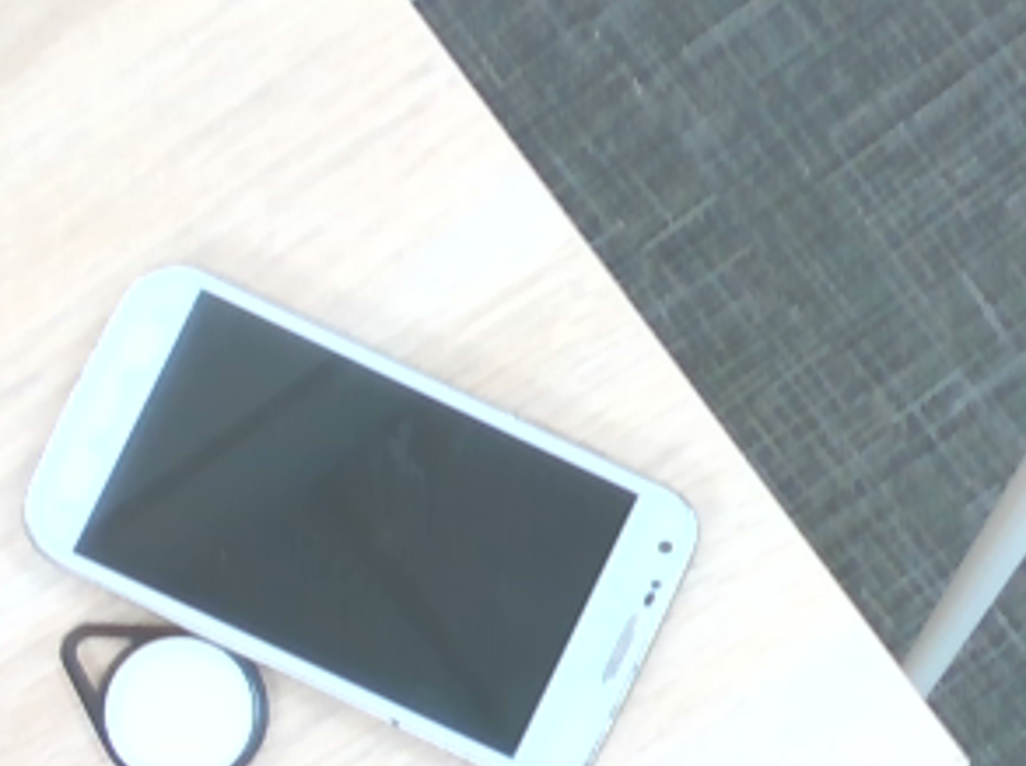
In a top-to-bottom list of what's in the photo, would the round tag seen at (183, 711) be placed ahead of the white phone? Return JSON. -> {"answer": "no"}
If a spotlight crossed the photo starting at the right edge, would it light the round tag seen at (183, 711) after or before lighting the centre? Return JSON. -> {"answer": "after"}
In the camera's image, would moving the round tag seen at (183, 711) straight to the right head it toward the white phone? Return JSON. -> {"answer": "yes"}
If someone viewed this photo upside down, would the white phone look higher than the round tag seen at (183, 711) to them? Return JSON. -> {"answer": "no"}
